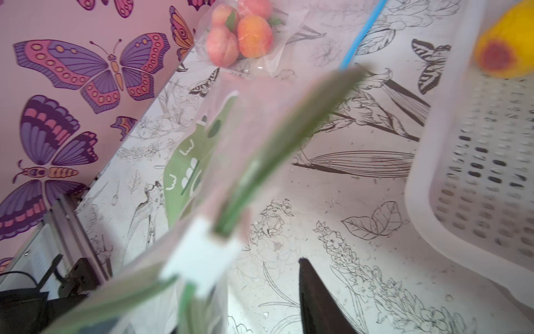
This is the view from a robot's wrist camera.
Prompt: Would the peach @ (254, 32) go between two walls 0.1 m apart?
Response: yes

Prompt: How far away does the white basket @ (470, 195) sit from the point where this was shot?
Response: 0.202 m

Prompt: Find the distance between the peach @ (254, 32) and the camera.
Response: 0.351 m

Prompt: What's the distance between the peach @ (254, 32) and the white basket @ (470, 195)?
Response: 0.383 m

